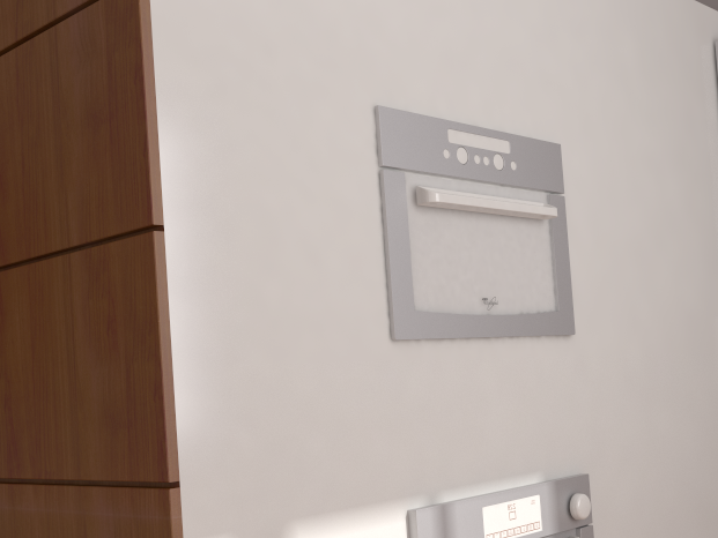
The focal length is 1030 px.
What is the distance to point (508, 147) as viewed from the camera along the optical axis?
7.49ft

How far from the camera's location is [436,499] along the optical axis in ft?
6.54

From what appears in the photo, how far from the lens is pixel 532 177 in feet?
7.65

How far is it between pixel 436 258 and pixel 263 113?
1.57 ft

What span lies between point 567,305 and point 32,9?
128cm

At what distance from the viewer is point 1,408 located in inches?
77.8

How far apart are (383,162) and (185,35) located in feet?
1.51

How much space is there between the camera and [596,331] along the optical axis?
246 centimetres

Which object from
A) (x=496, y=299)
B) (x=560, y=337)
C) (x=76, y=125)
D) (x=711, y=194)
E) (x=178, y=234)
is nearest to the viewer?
(x=178, y=234)

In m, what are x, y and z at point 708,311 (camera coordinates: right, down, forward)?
(1.00, 0.12, 2.88)

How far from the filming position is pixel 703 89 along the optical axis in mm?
3018

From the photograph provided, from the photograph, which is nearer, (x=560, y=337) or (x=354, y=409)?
(x=354, y=409)

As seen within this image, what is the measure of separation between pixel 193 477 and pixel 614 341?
1281mm

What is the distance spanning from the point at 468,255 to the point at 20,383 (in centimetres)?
91

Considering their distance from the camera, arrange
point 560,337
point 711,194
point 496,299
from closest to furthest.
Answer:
point 496,299
point 560,337
point 711,194

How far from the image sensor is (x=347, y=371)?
187cm

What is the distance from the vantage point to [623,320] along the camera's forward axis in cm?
256

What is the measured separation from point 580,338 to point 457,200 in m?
0.57

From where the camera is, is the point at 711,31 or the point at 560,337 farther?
the point at 711,31

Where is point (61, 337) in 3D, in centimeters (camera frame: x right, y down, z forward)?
(-52, 12, 182)

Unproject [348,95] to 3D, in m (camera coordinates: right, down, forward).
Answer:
(-0.02, -0.33, 1.96)

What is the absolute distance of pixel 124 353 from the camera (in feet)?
5.50

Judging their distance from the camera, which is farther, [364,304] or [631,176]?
[631,176]
